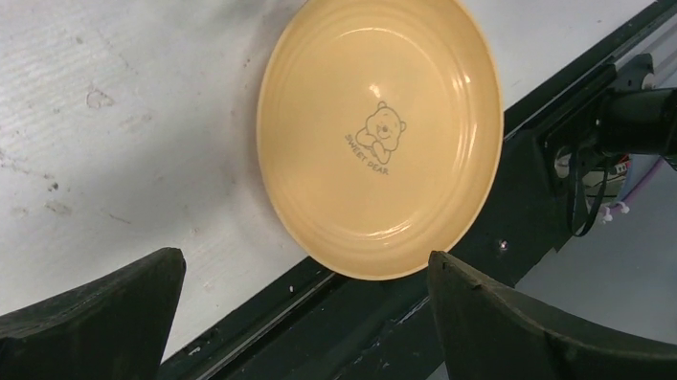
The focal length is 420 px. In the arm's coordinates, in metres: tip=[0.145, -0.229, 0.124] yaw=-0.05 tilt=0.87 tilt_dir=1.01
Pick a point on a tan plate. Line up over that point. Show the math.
Tan plate: pixel (381, 123)
Going straight down, the gripper lands at: (213, 210)
Offset right in the picture ≈ 0.119 m
Offset up in the picture ≈ 0.055 m
Picture right, in the arm's axes = (cos(yaw), sin(yaw)) = (cos(-0.05), sin(-0.05)) = (0.999, -0.050)
Picture up, in the arm's axes = (-sin(yaw), cos(yaw)) = (0.050, 0.999)
Move = offset right × picture right + offset up × picture up = 0.119 × (0.999, -0.050) + 0.055 × (0.050, 0.999) = (0.122, 0.049) m
Goal = tip + move = (0.145, -0.229) + (0.122, 0.049) = (0.267, -0.180) m
Length of the move = √(0.122² + 0.049²) = 0.131 m
Lined up already (within 0.02 m)? 0.131 ≥ 0.02, so no
